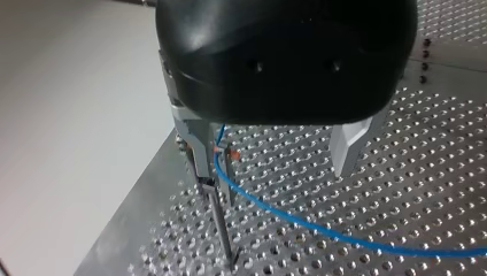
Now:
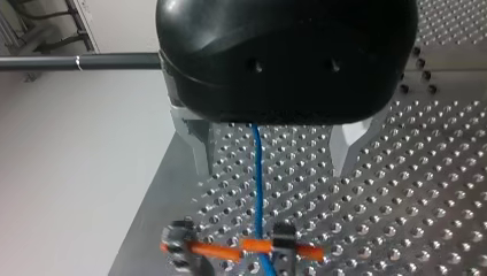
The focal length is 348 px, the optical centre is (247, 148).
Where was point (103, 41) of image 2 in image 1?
out of view
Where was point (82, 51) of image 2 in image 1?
out of view
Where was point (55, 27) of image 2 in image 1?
out of view
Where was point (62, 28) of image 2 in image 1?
out of view
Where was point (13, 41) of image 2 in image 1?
out of view
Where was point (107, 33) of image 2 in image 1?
out of view
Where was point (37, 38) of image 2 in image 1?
out of view
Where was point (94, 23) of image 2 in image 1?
out of view
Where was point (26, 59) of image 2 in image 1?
out of view
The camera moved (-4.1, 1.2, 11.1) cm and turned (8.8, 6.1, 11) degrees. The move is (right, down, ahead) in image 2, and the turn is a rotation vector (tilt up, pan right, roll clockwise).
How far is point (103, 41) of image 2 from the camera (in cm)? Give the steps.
Same point in image 1: out of view, so can't triangulate
Depth ≈ 184.2 cm
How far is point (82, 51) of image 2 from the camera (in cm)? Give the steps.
Same point in image 1: out of view, so can't triangulate
Depth ≈ 215.0 cm
